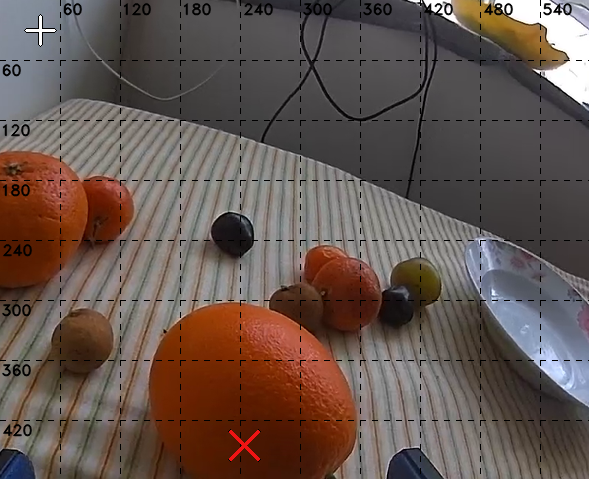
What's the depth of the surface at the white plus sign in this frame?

31.1 centimetres

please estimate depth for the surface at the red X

11.8 centimetres

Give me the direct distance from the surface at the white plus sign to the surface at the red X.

36.4 centimetres

